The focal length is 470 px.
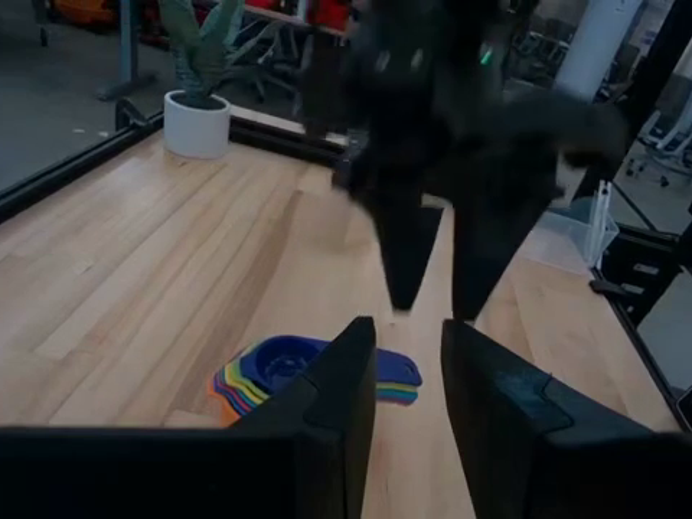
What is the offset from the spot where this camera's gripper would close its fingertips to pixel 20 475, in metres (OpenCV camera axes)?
(-0.042, -0.004, -0.072)

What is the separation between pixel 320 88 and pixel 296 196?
46.9 centimetres

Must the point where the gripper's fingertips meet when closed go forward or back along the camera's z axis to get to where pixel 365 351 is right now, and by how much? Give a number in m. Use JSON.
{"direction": "back", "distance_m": 0.023}

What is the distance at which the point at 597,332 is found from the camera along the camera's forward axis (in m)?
0.57

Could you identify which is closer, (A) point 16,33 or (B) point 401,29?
(B) point 401,29

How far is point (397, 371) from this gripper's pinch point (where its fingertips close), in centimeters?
24.3

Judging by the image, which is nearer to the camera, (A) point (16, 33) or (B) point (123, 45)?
(B) point (123, 45)

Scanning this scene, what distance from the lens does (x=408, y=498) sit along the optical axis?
331 millimetres

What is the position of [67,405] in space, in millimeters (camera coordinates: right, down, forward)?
(-196, 103, 338)

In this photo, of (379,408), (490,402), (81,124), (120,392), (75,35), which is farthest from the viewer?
(75,35)

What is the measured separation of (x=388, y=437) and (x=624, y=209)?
3802mm

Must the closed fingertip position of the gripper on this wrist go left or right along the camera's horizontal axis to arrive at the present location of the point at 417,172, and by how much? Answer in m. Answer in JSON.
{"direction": "right", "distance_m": 0.024}

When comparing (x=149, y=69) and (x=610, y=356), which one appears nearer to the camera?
(x=610, y=356)

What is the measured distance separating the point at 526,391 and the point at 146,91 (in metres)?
3.49

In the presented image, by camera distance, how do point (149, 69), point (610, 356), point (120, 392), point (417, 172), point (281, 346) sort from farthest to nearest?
1. point (149, 69)
2. point (610, 356)
3. point (120, 392)
4. point (281, 346)
5. point (417, 172)

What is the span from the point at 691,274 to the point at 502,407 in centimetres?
360.4

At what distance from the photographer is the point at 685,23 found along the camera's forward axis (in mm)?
591

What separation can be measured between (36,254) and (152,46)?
160.25 inches

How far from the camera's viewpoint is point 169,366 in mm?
385

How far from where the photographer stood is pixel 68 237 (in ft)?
1.62

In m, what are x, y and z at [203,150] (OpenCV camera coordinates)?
(-0.211, -0.163, 0.713)

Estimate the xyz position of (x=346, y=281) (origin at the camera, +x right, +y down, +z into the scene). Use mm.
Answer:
(2, 26, 538)

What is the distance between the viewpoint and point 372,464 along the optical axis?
34.8 cm

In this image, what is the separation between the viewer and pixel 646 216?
3395 mm

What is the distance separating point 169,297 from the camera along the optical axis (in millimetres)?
452

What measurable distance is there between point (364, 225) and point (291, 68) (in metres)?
3.28

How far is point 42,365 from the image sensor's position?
360 mm
